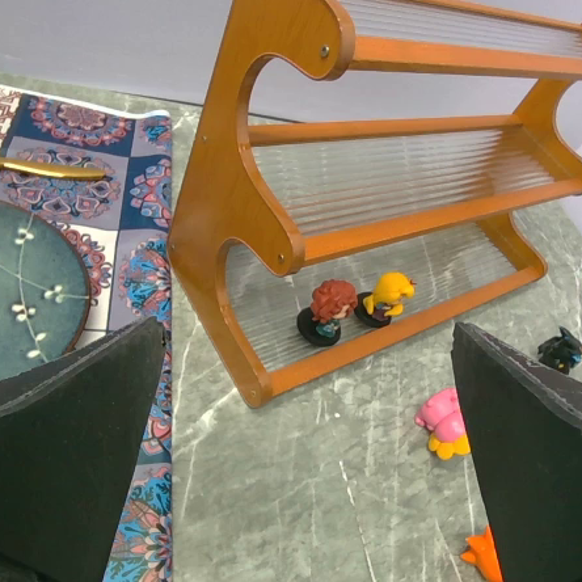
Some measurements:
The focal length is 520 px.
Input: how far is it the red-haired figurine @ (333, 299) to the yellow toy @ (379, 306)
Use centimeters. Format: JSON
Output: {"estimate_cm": 8}
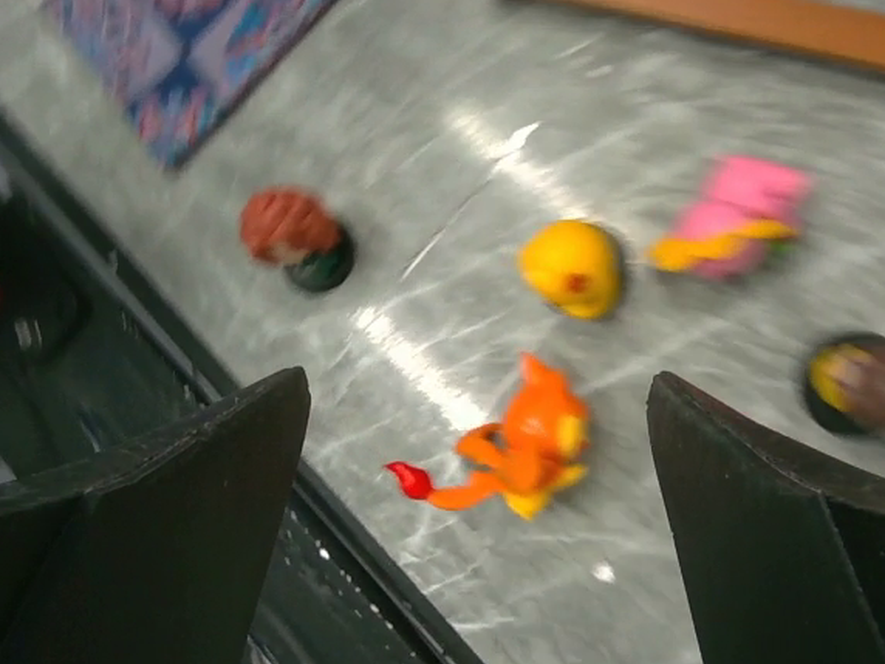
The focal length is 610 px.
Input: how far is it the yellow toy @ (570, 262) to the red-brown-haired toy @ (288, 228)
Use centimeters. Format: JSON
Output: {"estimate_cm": 14}
